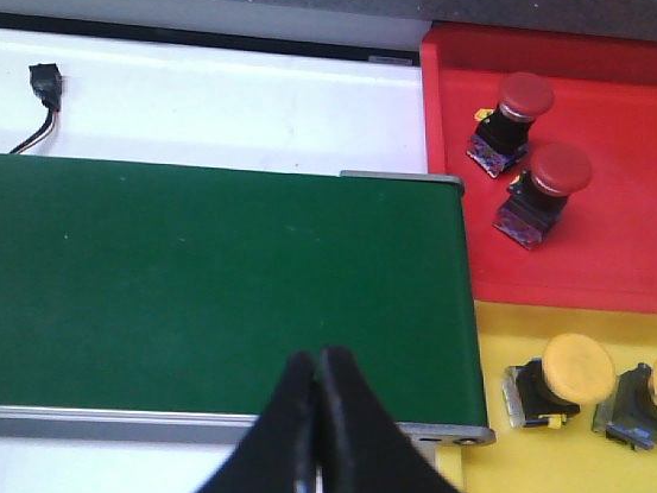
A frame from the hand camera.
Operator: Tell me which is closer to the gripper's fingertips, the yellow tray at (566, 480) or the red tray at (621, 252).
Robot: yellow tray
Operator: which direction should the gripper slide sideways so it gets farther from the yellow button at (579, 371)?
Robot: left
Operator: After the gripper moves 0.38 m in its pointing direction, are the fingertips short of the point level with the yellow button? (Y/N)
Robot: N
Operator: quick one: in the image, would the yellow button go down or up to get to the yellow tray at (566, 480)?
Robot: down
